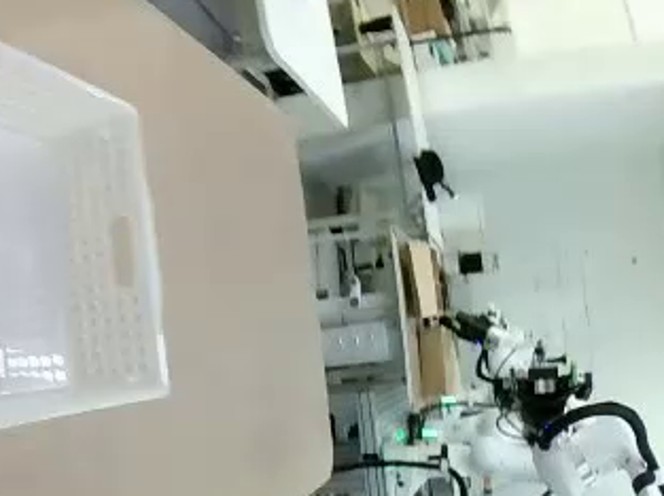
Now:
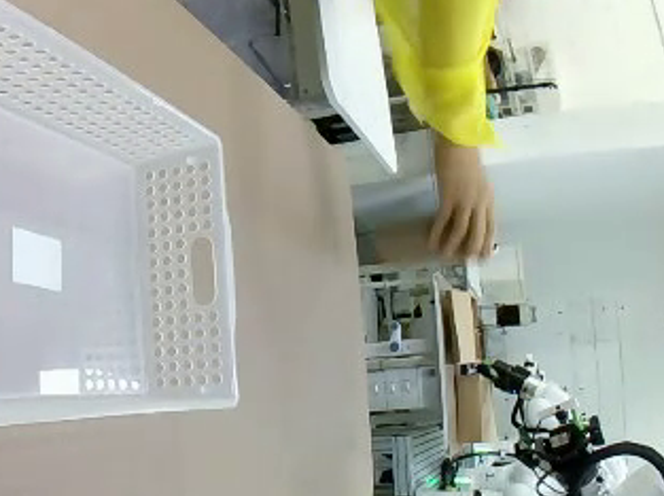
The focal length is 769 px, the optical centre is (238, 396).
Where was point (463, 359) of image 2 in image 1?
[424, 312]
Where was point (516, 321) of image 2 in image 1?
[479, 268]
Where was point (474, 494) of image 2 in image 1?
[441, 449]
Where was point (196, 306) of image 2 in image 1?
[118, 290]
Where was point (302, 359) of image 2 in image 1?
[248, 329]
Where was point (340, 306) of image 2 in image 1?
[287, 271]
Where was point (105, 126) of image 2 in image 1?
[8, 104]
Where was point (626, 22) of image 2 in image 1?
out of view
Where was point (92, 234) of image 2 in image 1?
[2, 220]
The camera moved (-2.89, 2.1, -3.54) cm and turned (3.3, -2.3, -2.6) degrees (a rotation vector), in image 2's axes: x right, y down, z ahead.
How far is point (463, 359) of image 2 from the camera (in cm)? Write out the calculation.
In image 1: (424, 312)
Lens distortion: small
Corrected for the turn = (424, 312) rotated by (-3.3, 2.3, 2.6) degrees = (459, 365)
Shift in y = 365 - 359 = 6 px, too small to triangulate
Estimated depth ~ 251.1 cm
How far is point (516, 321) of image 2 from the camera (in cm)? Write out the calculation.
In image 1: (479, 268)
Lens distortion: too large to triangulate
Estimated depth ~ 441.5 cm
